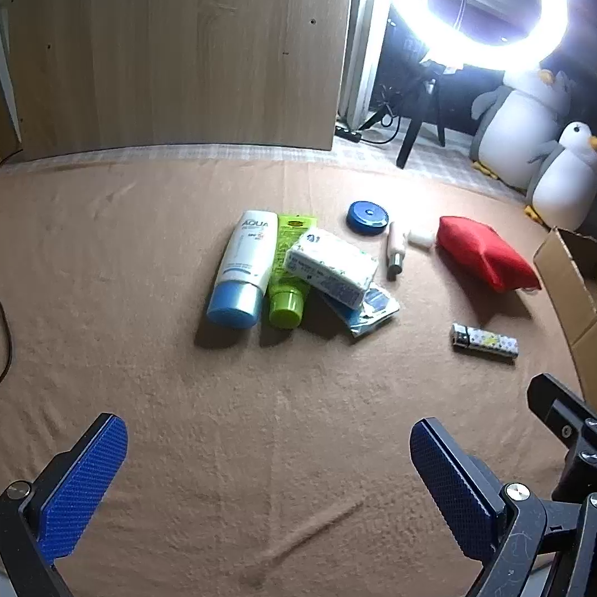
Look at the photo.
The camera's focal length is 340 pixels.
open gripper how much for the blue cap at (235, 306) in mm?
42
